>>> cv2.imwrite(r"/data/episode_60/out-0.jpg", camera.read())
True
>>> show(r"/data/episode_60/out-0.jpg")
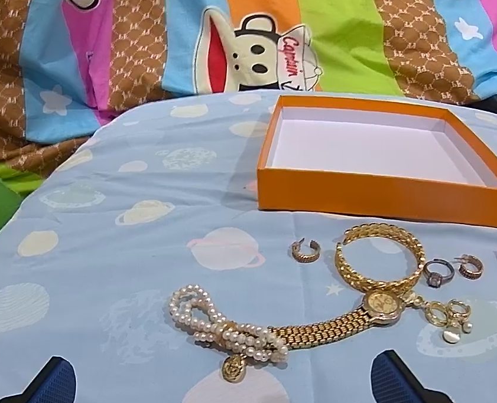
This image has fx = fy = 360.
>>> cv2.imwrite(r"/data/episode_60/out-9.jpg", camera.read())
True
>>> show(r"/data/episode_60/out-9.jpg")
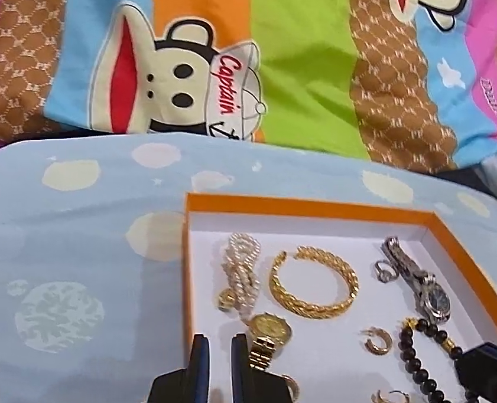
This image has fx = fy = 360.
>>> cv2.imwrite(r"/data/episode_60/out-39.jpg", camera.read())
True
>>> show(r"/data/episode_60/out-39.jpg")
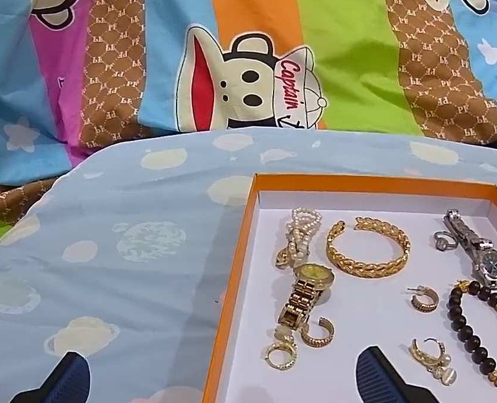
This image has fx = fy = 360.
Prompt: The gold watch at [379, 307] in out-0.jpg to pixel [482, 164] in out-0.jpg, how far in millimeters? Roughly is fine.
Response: 208 mm

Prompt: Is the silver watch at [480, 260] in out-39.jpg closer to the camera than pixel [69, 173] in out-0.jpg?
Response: Yes

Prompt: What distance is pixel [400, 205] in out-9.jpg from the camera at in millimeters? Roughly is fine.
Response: 346 mm

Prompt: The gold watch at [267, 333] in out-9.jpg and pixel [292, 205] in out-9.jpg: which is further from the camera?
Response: Pixel [292, 205] in out-9.jpg

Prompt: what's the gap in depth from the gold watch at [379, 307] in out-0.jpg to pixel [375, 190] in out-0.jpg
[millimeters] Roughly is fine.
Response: 58 mm

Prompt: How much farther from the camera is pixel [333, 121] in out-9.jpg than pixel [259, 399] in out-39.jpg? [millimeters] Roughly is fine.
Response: 333 mm

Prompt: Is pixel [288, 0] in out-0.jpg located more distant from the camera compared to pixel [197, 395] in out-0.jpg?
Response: Yes

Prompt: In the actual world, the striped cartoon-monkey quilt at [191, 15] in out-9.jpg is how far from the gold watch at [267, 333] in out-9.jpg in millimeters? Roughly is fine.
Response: 389 mm

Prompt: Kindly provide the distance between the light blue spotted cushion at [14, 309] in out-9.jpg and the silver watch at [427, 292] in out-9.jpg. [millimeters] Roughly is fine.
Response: 262 mm

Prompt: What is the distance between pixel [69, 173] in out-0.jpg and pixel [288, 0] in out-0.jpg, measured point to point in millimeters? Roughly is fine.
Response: 484 mm

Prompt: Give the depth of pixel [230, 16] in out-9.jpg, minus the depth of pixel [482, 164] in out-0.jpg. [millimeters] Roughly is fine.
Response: 137 mm

